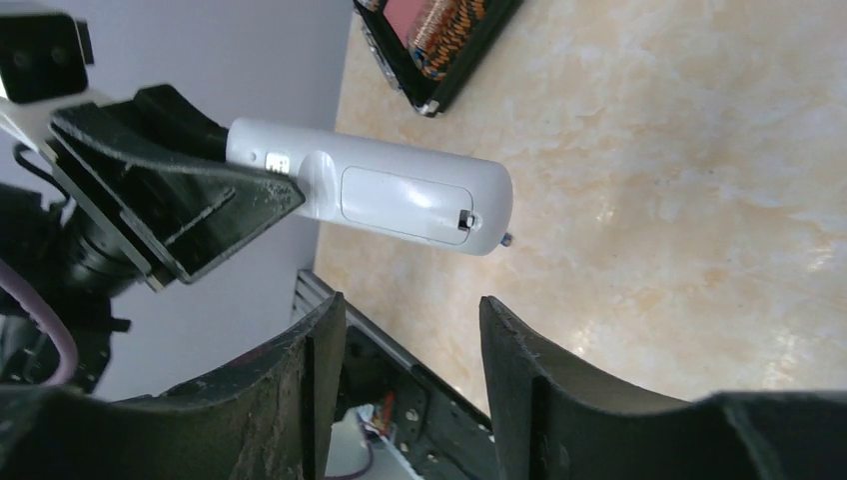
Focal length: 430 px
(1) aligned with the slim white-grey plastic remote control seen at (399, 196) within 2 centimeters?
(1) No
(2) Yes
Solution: (2)
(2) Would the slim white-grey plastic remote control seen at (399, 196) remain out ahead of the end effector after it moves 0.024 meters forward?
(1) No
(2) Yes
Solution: (2)
